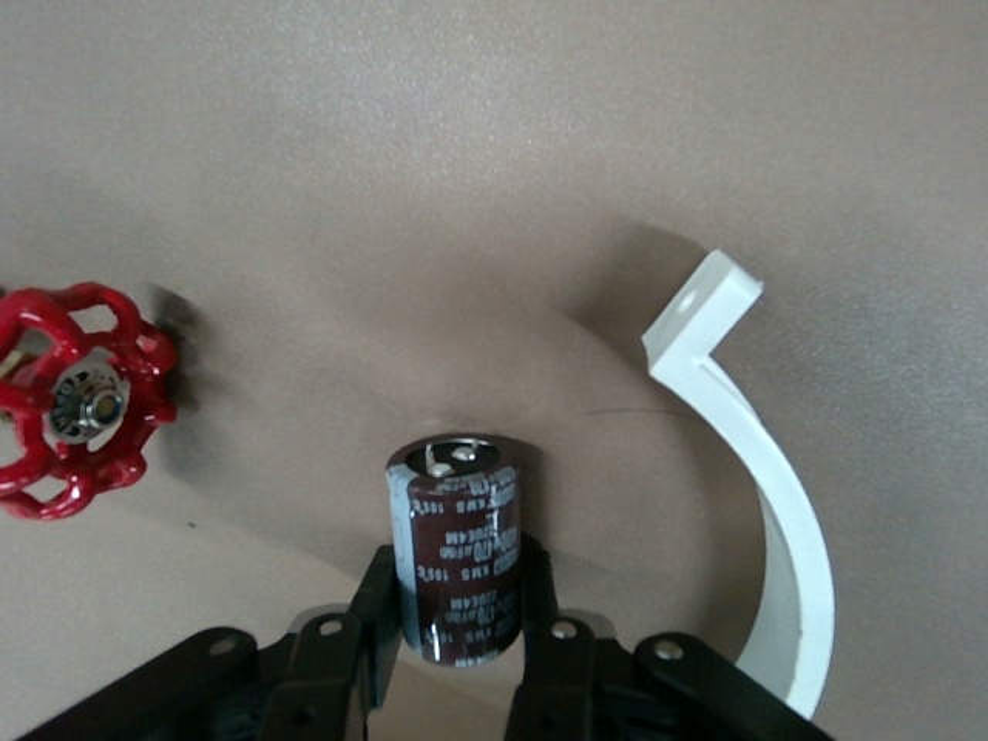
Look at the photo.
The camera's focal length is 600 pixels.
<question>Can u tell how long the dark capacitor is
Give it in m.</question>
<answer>0.052</answer>
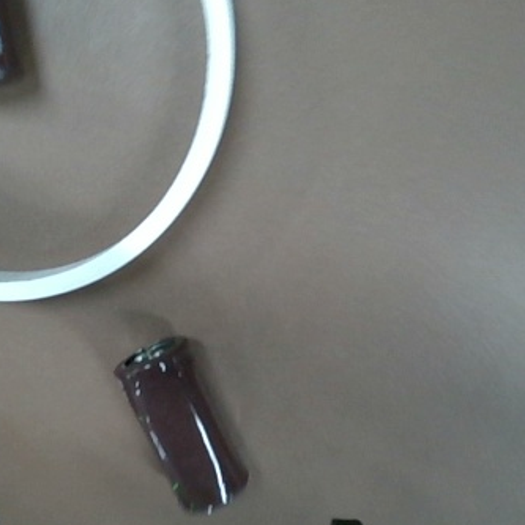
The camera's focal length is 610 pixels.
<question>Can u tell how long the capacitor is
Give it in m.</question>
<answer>0.068</answer>
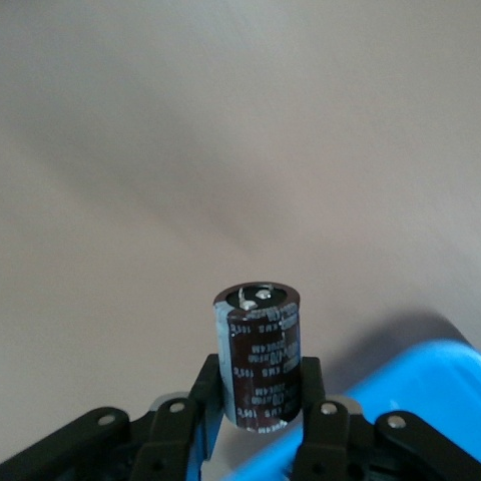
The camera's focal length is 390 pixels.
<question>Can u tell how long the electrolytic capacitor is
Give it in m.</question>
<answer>0.052</answer>
